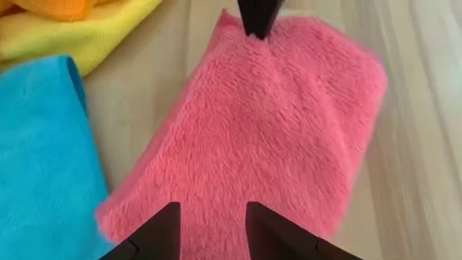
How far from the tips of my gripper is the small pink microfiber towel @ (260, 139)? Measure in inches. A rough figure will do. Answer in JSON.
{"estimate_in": 2}

